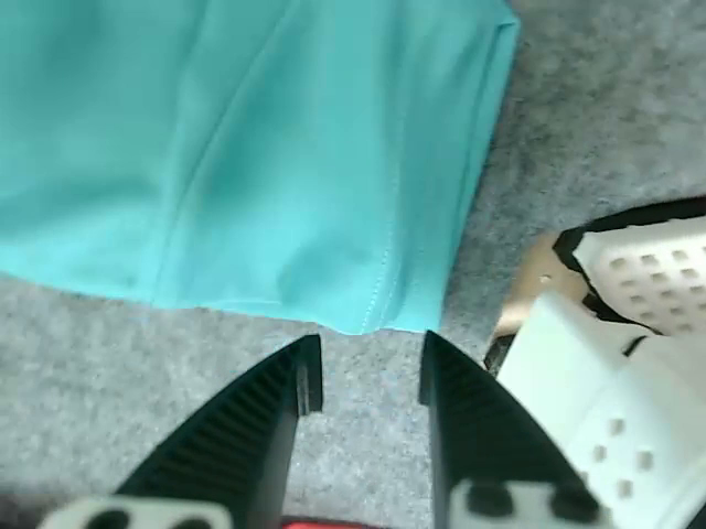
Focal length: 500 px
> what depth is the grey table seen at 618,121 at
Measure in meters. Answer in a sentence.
From the viewpoint of this photo, the grey table seen at 618,121 is 0.168 meters away.
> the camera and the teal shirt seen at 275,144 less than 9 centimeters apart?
Nope.
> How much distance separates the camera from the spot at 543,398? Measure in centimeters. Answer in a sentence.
Along the camera's viewing axis, the spot at 543,398 is 16.4 centimeters out.
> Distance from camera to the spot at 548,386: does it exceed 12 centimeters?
Yep.
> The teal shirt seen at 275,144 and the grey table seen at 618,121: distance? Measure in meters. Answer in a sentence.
Between the teal shirt seen at 275,144 and the grey table seen at 618,121, the distance is 0.115 meters.
